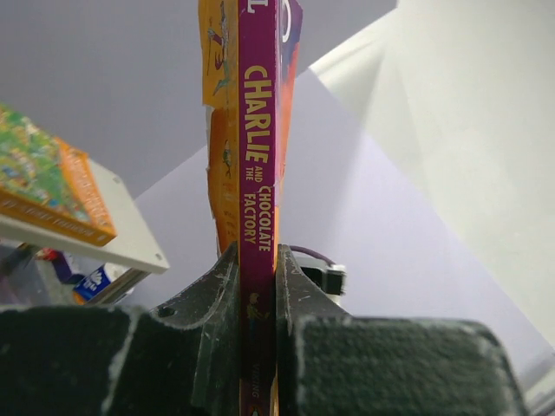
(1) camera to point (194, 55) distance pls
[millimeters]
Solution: 749
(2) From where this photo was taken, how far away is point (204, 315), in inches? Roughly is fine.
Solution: 3
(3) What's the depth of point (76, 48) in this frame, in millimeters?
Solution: 592
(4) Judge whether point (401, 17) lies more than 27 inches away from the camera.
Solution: Yes
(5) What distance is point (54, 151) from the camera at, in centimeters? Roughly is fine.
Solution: 36
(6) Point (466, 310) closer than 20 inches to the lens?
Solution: No
